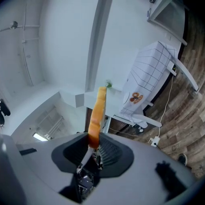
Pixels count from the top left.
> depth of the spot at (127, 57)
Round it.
80cm.
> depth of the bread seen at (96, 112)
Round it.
11cm.
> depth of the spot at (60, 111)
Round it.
245cm.
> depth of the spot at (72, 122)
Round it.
269cm.
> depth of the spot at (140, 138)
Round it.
109cm.
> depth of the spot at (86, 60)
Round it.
84cm.
